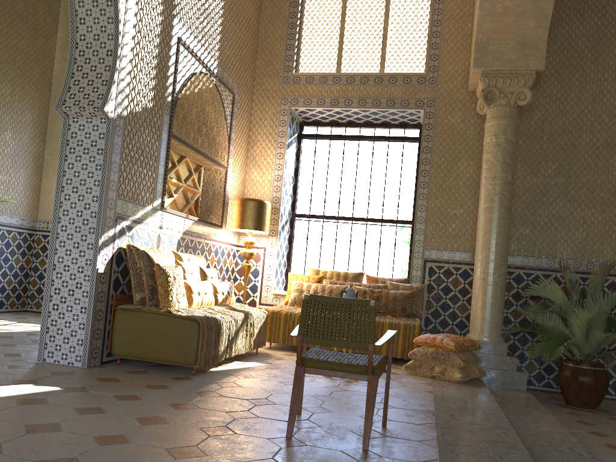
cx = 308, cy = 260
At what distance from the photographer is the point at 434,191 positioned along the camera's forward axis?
1065 cm

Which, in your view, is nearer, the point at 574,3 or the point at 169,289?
the point at 169,289

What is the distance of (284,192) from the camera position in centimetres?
1149

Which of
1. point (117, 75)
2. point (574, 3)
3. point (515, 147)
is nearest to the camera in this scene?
point (117, 75)

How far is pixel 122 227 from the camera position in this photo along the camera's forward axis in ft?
23.2

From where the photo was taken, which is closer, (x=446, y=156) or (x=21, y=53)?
(x=446, y=156)

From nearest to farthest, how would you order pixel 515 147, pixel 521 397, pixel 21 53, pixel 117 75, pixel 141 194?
pixel 117 75 → pixel 141 194 → pixel 521 397 → pixel 515 147 → pixel 21 53

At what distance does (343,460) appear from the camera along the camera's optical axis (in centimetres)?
399

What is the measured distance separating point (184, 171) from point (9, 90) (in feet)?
17.0

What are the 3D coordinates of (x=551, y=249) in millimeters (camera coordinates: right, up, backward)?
(4635, 217, -10120)

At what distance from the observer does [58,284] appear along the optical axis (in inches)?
262

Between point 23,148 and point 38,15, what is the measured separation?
306cm

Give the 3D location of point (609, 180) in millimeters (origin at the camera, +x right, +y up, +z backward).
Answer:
(5649, 1509, -9974)

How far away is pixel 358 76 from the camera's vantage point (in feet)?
36.5

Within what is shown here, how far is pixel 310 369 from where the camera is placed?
4.65 metres

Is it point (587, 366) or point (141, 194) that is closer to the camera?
point (141, 194)

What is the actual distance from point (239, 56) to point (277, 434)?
8.32 meters

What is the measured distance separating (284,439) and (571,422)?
5.19 m

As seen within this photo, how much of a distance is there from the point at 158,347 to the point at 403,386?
3293mm

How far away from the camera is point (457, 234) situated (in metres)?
10.5

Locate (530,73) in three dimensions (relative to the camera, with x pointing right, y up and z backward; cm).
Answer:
(392, 331, -939)

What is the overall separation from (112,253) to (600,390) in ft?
24.9

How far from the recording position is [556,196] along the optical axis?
400 inches
